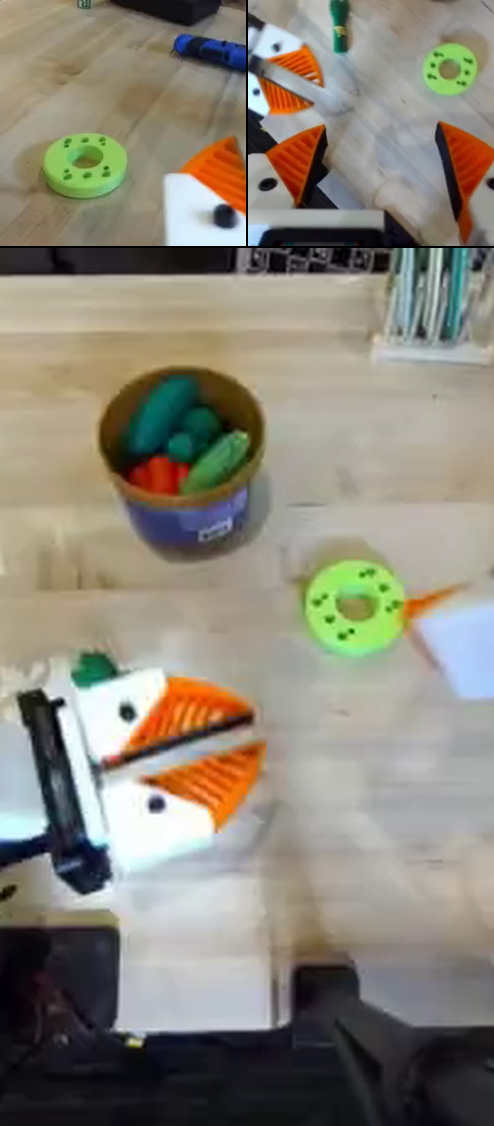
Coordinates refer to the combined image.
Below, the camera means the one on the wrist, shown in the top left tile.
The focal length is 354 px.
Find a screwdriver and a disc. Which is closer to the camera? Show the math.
Screwdriver: at (231, 54), depth ≈ 61.9 cm
Disc: at (85, 162), depth ≈ 39.8 cm
Depths: 39.8 < 61.9
Closer to the camera: disc
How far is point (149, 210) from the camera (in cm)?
35.9
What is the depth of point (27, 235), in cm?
31.9
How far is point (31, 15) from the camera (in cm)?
74.0
